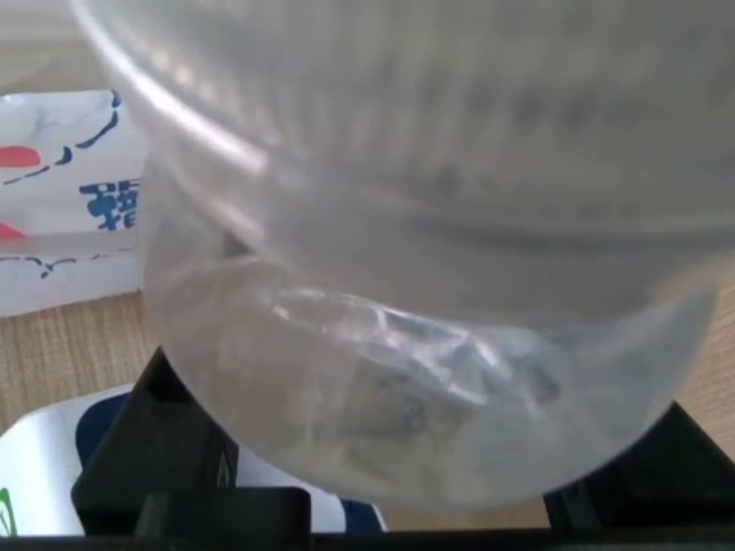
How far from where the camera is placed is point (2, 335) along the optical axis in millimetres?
199

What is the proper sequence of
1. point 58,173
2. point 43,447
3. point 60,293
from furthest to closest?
1. point 60,293
2. point 58,173
3. point 43,447

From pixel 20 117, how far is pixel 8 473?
10.7 cm

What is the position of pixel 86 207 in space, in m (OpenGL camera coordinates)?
(-0.113, 0.028, -0.193)

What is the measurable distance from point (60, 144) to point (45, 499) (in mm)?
109

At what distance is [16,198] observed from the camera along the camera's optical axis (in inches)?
6.79

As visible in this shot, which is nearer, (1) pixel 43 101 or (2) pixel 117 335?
(1) pixel 43 101

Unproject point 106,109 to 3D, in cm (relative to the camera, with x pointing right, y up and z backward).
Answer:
(-8.5, 5.4, -15.6)

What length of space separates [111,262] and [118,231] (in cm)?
1.4

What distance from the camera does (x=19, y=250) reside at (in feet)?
0.613

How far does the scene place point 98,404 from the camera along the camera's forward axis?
5.85 inches

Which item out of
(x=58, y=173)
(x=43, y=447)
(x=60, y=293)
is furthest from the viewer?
(x=60, y=293)

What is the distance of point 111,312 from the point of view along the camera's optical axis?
230 mm

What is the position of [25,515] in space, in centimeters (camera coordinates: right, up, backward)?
(-9.5, -6.6, -13.0)

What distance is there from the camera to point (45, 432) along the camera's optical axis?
0.140 m

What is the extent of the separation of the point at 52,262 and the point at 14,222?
0.070 feet

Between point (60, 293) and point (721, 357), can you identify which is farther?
point (721, 357)

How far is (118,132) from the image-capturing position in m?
0.160

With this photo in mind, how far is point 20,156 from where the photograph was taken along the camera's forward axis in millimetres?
156

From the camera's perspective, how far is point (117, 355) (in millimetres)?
222

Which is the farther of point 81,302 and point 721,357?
point 721,357

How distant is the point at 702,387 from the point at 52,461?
0.419 meters

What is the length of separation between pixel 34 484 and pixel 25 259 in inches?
3.80
